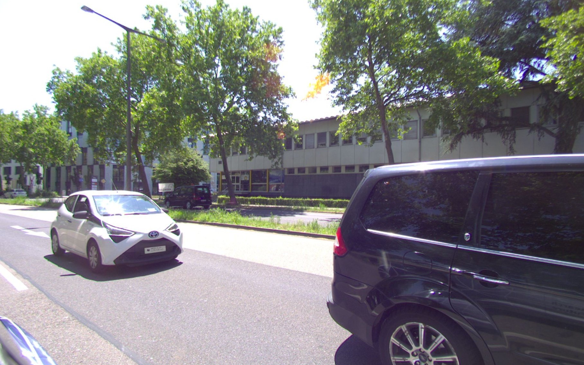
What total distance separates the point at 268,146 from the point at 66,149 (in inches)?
1883

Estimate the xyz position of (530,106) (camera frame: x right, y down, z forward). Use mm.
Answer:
(16321, -5061, 22477)

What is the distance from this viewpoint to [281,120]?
2779cm

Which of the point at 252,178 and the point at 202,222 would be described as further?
the point at 252,178

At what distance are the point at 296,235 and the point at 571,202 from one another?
8.88m

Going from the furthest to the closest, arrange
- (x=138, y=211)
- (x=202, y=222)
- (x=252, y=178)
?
(x=252, y=178)
(x=202, y=222)
(x=138, y=211)

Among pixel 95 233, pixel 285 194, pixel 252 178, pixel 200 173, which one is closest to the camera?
pixel 95 233

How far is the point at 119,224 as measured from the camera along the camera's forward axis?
6061mm

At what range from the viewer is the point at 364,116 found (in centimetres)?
1956

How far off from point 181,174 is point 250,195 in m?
14.4

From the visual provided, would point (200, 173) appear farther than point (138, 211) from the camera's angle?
Yes

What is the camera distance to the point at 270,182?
3850cm

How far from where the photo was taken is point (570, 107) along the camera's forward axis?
17.9 meters

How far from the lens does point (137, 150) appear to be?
3432 centimetres

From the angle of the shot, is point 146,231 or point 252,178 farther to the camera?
point 252,178

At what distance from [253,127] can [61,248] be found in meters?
17.9

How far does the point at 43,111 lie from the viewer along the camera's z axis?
2344 inches

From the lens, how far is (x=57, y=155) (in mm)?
53403

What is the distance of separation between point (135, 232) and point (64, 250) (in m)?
1.83

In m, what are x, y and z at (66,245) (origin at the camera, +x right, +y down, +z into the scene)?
(-4.66, 1.27, 6.49)

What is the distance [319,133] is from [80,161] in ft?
199

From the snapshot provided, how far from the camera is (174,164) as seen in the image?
49.1 meters

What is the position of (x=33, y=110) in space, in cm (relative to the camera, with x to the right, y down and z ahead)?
(-4814, -1314, 5864)
